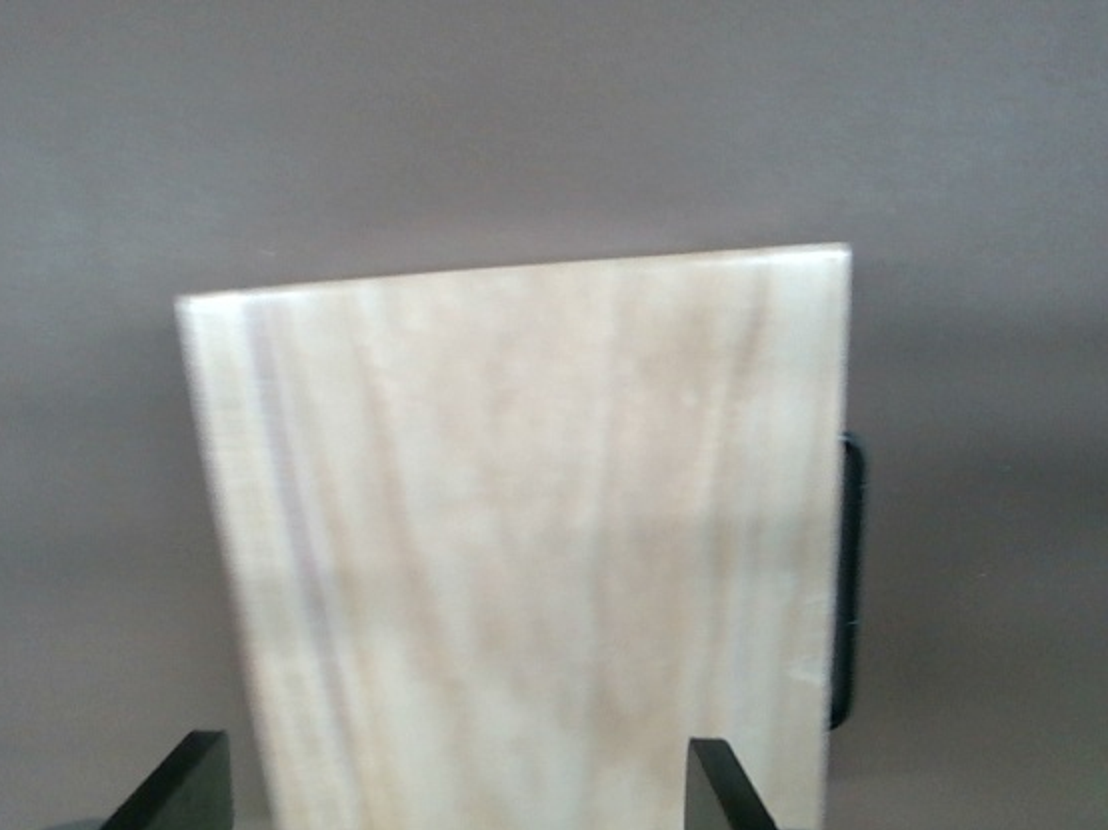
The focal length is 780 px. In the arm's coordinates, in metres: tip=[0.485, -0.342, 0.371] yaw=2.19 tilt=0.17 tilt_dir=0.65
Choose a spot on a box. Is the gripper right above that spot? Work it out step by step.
Box: at (543, 579)
Where the gripper would land: (480, 540)
Error right in the picture ≈ 0.025 m
Error up in the picture ≈ -0.018 m
Picture right, in the arm's axes = (cos(yaw), sin(yaw)) = (cos(2.19), sin(2.19)) = (-0.580, 0.814)
Picture up, in the arm's axes = (-sin(yaw), cos(yaw)) = (-0.814, -0.580)
Move = error right * picture right + error up * picture up = 0.025 * (-0.580, 0.814) + (-0.018) * (-0.814, -0.580) = (0.000, 0.031) m
Goal = tip + move = (0.485, -0.342) + (0.000, 0.031) = (0.485, -0.311) m
Length of the move = sqrt(0.000^2 + 0.031^2) = 0.031 m
Lined up (within 0.02 m)? 0.031 >= 0.02, so no
